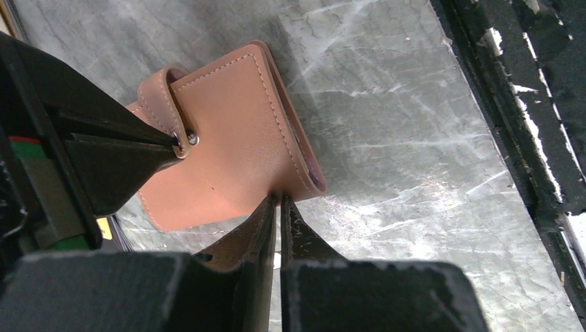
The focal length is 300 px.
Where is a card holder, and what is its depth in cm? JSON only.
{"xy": [222, 104], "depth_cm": 13.3}
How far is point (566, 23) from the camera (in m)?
0.097
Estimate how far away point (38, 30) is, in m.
0.165
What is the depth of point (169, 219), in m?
0.170
